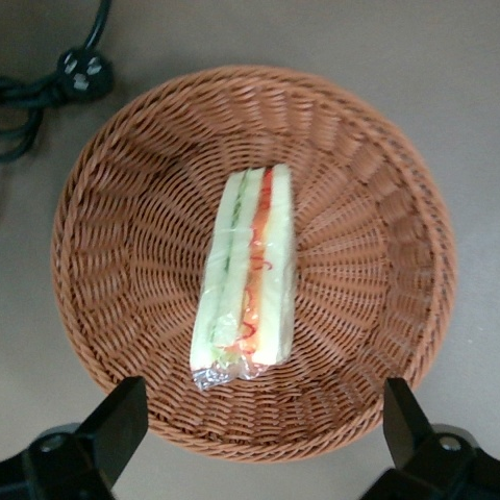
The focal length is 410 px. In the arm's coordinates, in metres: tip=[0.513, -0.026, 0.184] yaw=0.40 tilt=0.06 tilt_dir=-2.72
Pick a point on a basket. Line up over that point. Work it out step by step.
Basket: at (379, 259)
Going straight down, the gripper lands at: (288, 310)
Error right in the picture ≈ 0.068 m
Error up in the picture ≈ 0.021 m
Picture right, in the arm's axes = (cos(yaw), sin(yaw)) = (cos(0.40), sin(0.40)) = (0.921, 0.389)
Picture up, in the arm's axes = (-sin(yaw), cos(yaw)) = (-0.389, 0.921)
Move = error right * picture right + error up * picture up = 0.068 * (0.921, 0.389) + 0.021 * (-0.389, 0.921) = (0.054, 0.046) m
Goal = tip + move = (0.513, -0.026) + (0.054, 0.046) = (0.567, 0.020) m
Length of the move = sqrt(0.054^2 + 0.046^2) = 0.071 m
Lined up to begin with (within 0.02 m)? 0.071 >= 0.02, so no
